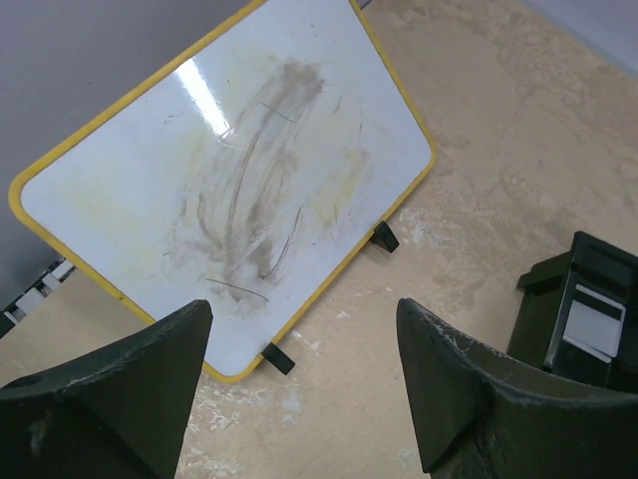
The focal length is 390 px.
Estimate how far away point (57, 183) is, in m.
0.237
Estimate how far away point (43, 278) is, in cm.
37.1
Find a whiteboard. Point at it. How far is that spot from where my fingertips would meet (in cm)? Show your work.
Where the fingertips would meet: at (302, 308), depth ≈ 14.8 cm
Whiteboard: at (231, 184), depth ≈ 29.4 cm
Forward = object depth - fingertip depth = 29.4 - 14.8 = 14.6 cm
Right of the fingertips ≈ -6.2 cm
Down from the fingertips ≈ -6.9 cm
Distance = √(forward² + right² + down²) = √(14.6² + (-6.2)² + (-6.9)²) = 17.3 cm
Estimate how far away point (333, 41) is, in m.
0.320
